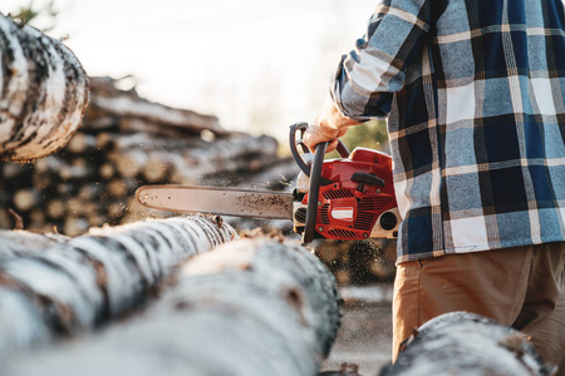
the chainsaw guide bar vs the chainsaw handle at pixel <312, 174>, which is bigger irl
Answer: chainsaw guide bar
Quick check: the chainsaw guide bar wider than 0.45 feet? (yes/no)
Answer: No
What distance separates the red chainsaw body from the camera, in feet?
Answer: 7
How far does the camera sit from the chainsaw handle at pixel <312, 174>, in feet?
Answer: 7
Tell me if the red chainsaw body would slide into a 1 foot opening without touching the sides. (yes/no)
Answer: Yes
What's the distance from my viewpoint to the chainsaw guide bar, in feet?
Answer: 8
